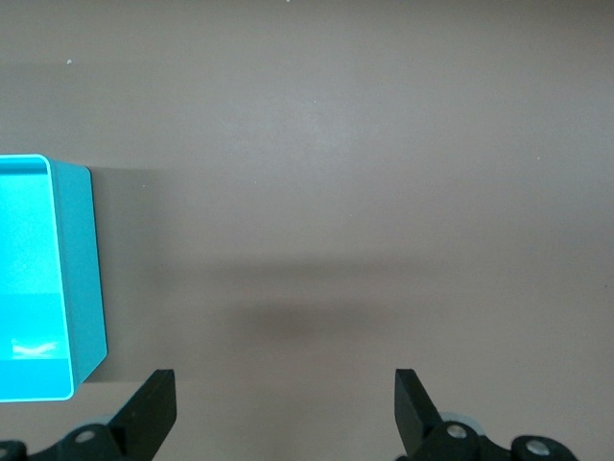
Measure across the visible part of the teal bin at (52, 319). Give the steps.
Physical size ≈ 31.6 cm
Edge pixels: (53, 160), (53, 400)
Apparent size = 400 − 160 = 240 px
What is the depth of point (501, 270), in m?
0.575
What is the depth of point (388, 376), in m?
0.599
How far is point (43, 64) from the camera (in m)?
0.528
